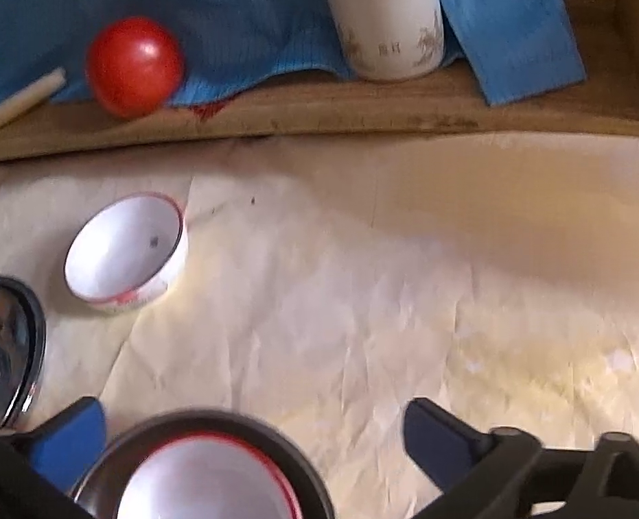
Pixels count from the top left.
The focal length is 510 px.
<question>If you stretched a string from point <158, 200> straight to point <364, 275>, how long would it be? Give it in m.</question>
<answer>0.150</answer>
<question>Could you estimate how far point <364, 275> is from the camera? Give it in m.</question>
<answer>0.298</answer>
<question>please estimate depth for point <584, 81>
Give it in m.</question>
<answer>0.260</answer>
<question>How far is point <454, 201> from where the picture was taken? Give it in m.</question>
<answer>0.290</answer>
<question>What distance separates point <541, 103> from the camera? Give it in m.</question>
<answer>0.259</answer>
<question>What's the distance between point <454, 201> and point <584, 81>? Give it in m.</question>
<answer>0.112</answer>
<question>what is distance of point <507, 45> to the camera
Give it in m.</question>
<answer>0.266</answer>
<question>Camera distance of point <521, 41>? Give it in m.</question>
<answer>0.263</answer>
